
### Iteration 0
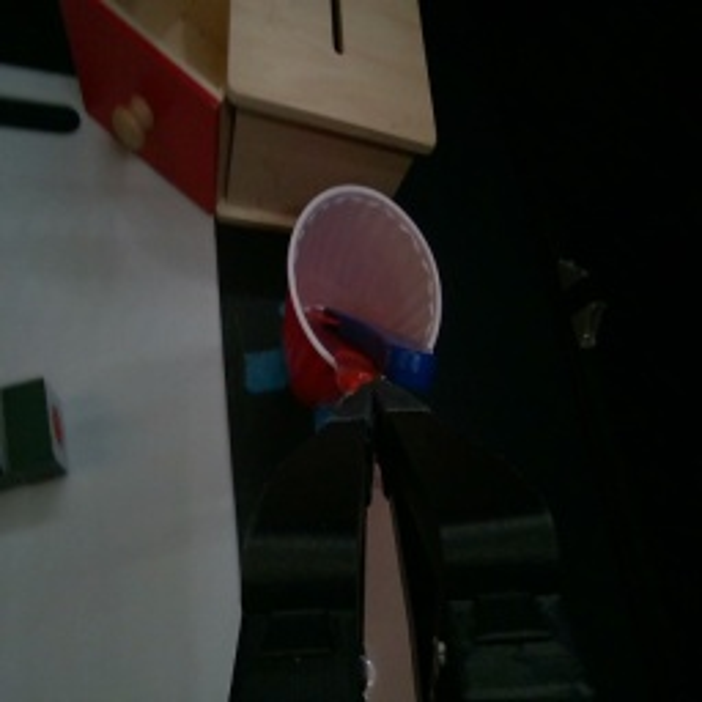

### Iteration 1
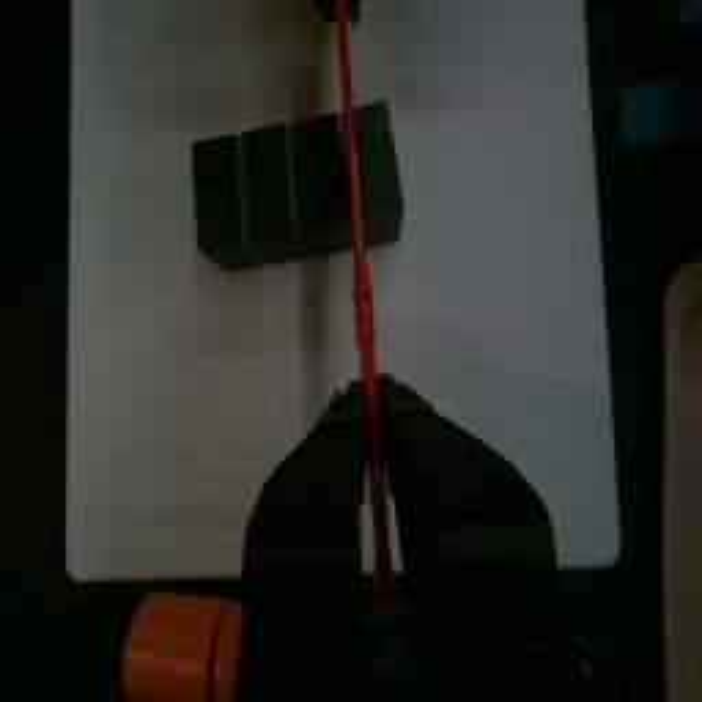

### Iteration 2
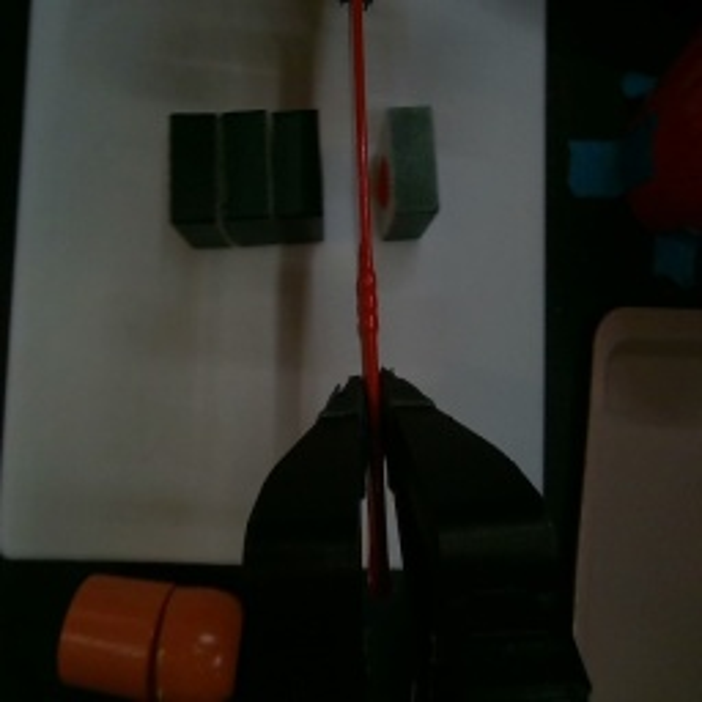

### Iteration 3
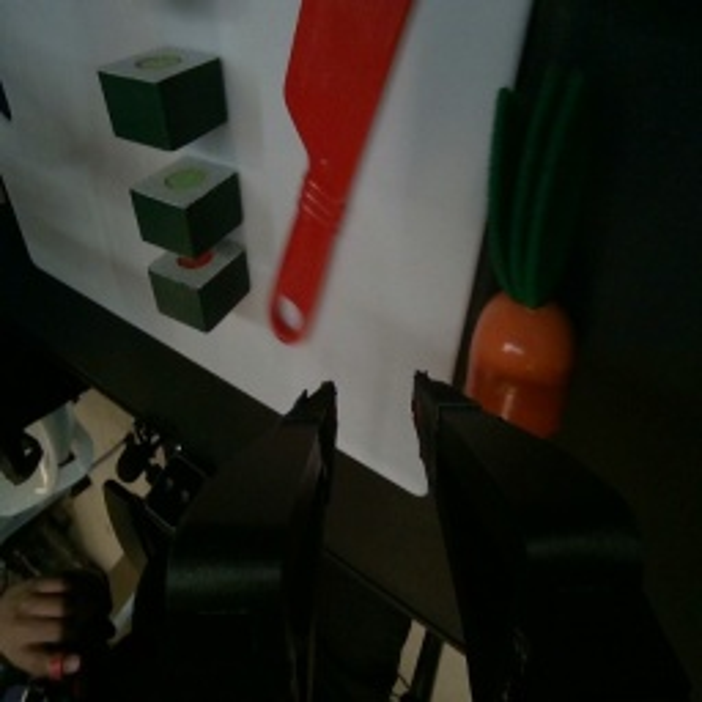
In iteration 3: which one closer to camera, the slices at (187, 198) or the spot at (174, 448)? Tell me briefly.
The closer one is the slices at (187, 198).
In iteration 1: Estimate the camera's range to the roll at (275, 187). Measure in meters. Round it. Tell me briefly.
Its depth is about 0.17 m.
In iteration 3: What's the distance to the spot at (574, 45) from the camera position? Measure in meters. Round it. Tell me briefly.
Maybe 0.13 m.
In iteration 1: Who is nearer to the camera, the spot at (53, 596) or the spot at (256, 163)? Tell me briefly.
The spot at (256, 163) is the nearer one.
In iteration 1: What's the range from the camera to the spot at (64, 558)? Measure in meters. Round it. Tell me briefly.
It's roughly 0.21 m from the lens.
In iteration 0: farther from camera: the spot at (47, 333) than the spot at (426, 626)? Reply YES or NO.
YES
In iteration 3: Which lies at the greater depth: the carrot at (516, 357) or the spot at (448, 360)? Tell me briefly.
Farther: the spot at (448, 360)
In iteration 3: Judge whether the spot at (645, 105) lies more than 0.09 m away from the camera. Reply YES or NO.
YES
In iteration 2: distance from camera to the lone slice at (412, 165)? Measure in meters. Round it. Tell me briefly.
The lone slice at (412, 165) sits about 0.18 m away.
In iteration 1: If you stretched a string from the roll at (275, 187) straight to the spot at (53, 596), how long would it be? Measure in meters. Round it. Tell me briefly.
approx 0.19 m
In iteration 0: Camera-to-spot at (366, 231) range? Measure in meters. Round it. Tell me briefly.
I'd say 0.28 m.
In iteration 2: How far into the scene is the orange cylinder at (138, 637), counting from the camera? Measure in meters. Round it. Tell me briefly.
Roughly 0.17 m from the viewpoint.
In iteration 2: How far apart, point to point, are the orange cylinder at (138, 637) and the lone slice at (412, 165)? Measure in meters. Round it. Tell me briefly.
Around 0.18 m.
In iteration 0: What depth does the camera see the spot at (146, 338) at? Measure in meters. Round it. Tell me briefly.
That's 0.29 m.
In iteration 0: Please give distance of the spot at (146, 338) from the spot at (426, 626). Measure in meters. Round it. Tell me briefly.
About 0.25 m.
